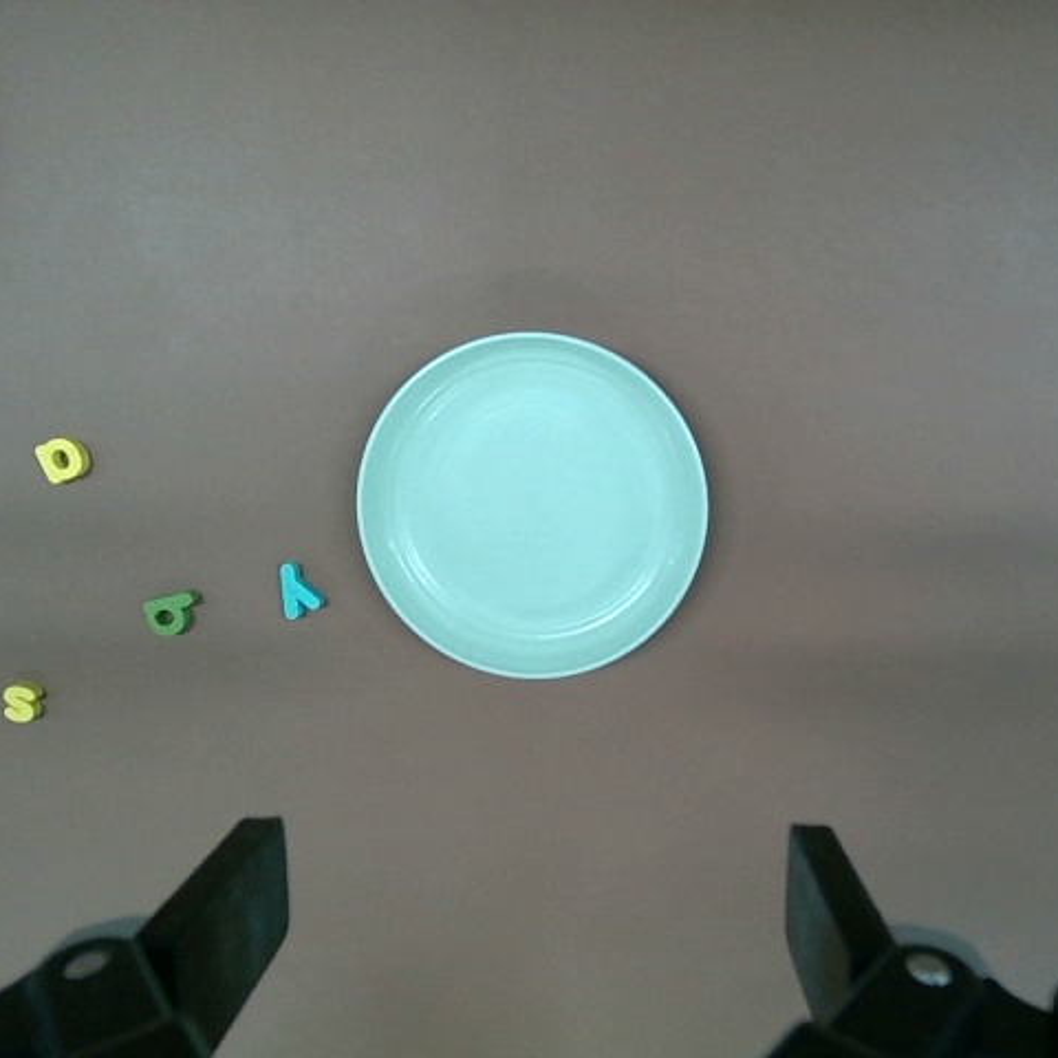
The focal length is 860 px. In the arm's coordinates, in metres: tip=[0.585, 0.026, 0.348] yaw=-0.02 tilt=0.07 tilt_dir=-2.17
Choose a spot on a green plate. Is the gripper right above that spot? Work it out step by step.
Green plate: at (534, 490)
Where the gripper would land: (599, 531)
Error right in the image ≈ -0.038 m
Error up in the image ≈ 0.025 m
Image right, in the arm's axes = (cos(yaw), sin(yaw)) = (cos(-0.02), sin(-0.02)) = (1.000, -0.020)
Image up, in the arm's axes = (-sin(yaw), cos(yaw)) = (0.020, 1.000)
Move = error right · image right + error up · image up = -0.038 · (1.000, -0.020) + 0.025 · (0.020, 1.000) = (-0.037, 0.026) m
Goal = tip + move = (0.585, 0.026) + (-0.037, 0.026) = (0.548, 0.052) m
Distance to move = √((-0.037)² + 0.026²) = 0.045 m
Lined up (within 0.02 m)? 0.045 ≥ 0.02, so no
